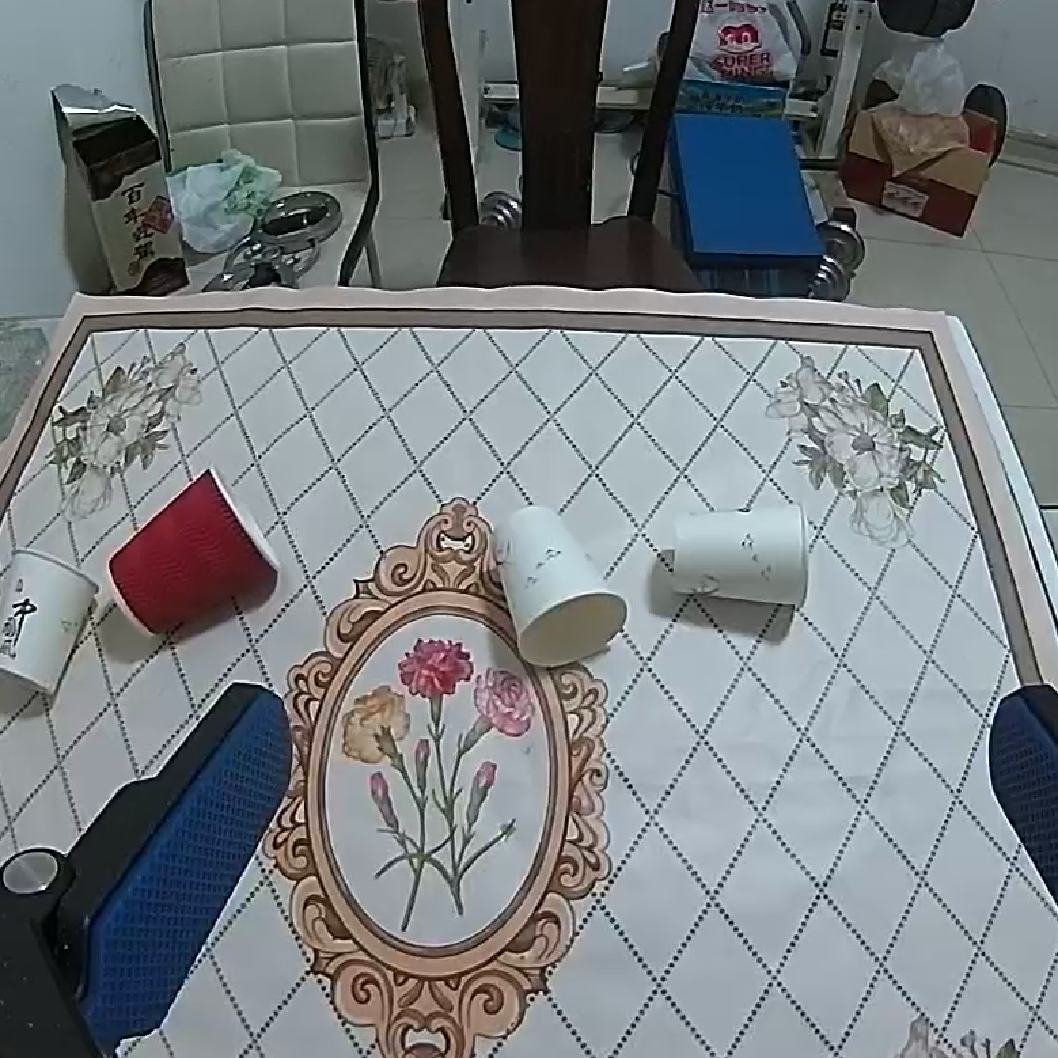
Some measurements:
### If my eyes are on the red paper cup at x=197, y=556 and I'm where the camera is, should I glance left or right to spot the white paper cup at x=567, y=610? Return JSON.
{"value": "right"}

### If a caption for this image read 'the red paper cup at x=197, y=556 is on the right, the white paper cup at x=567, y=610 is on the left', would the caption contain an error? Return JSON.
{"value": "yes"}

